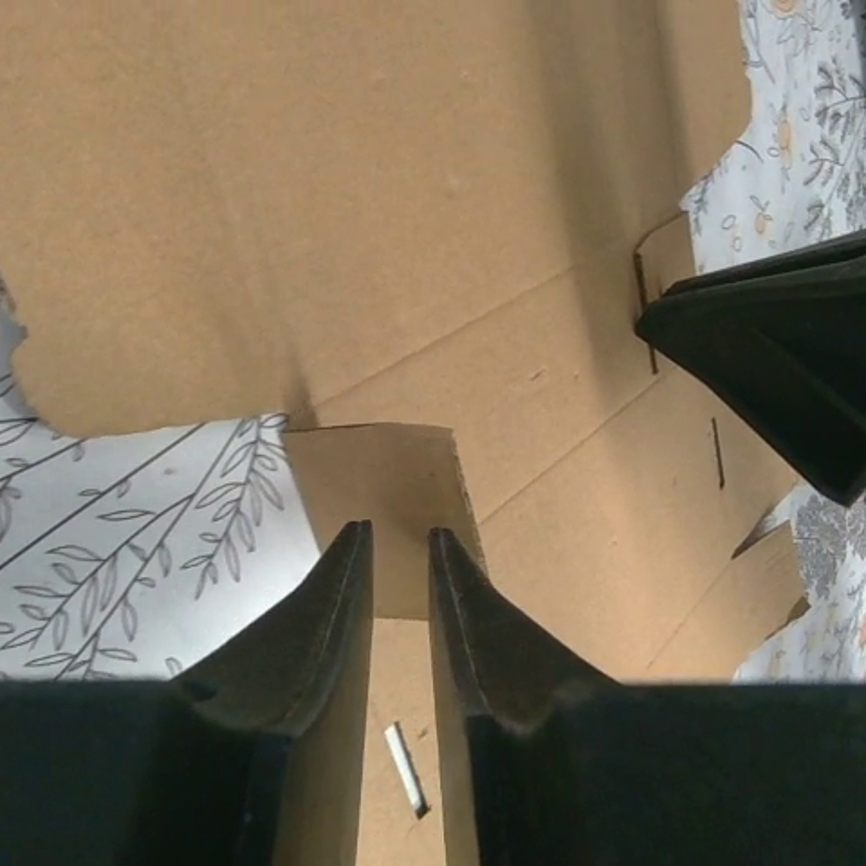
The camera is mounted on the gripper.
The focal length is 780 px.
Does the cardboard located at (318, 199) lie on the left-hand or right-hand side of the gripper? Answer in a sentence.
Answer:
With the gripper as reference, the cardboard located at (318, 199) sits to the left.
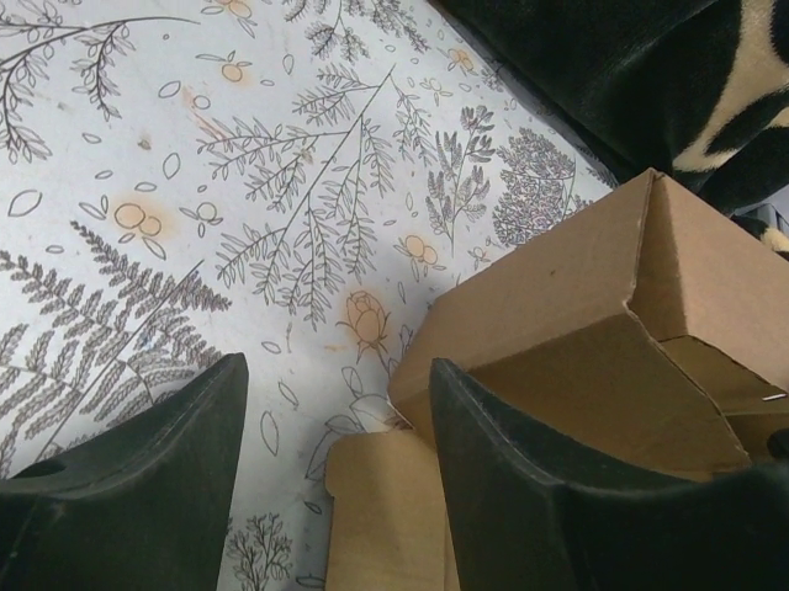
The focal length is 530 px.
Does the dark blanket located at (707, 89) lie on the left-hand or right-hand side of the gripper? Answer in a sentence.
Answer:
With the gripper as reference, the dark blanket sits to the right.
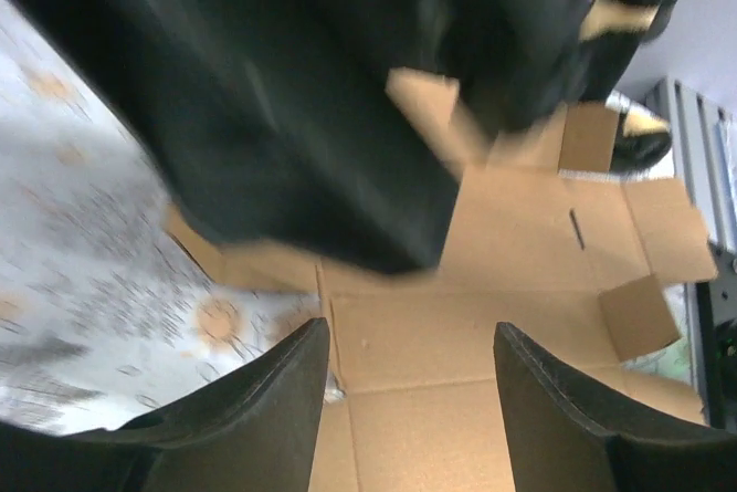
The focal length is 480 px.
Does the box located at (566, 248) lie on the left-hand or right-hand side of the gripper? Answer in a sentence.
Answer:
With the gripper as reference, the box located at (566, 248) sits to the right.
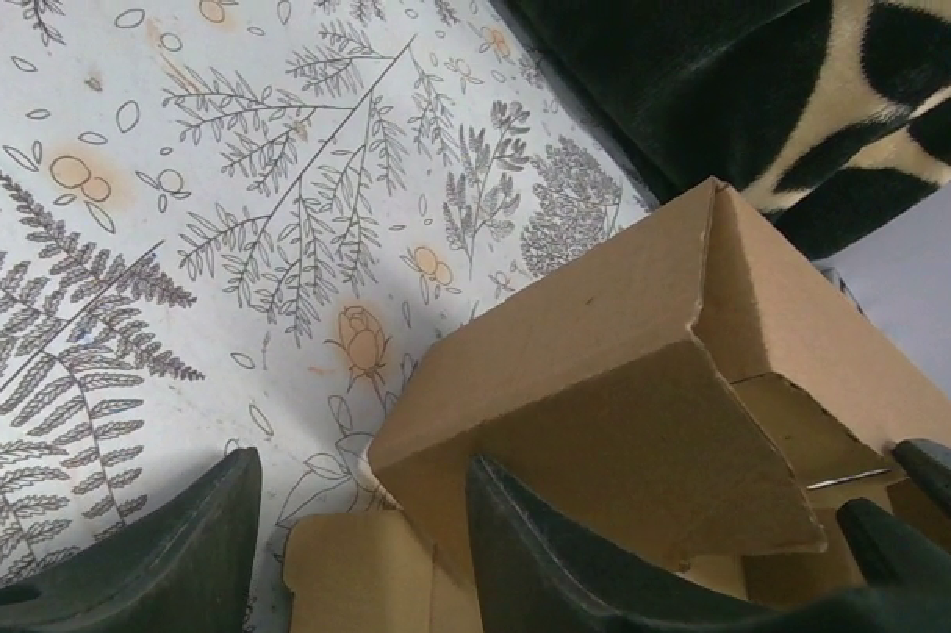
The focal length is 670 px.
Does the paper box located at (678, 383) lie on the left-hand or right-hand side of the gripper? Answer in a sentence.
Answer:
With the gripper as reference, the paper box located at (678, 383) sits to the right.
